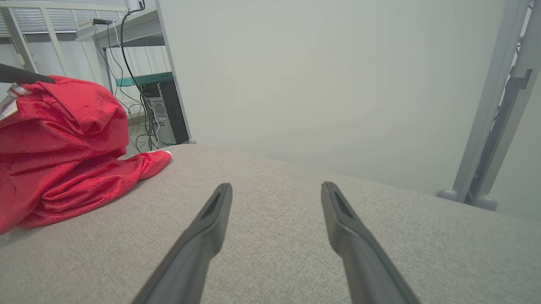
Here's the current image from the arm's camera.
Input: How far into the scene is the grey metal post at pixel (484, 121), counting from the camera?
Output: Estimated at 0.413 m.
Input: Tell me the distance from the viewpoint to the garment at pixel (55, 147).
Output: 0.265 m, roughly.
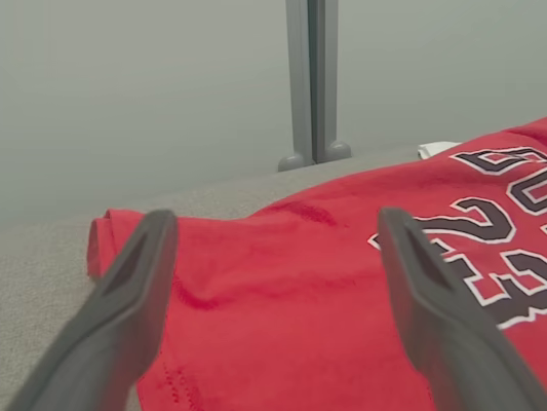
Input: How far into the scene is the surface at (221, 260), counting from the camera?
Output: Estimated at 0.258 m.
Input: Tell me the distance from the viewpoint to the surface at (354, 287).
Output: 0.243 m, roughly.
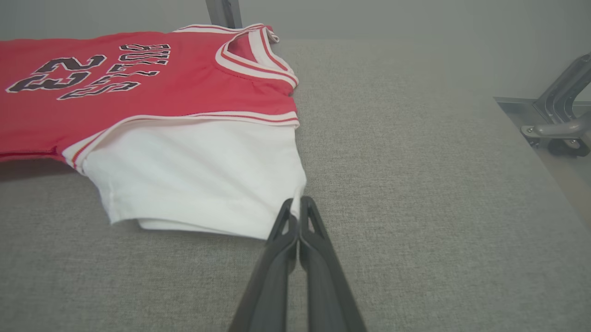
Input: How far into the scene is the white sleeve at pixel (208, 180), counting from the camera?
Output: Estimated at 0.132 m.
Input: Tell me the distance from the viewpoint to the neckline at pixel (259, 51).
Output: 0.239 m, roughly.
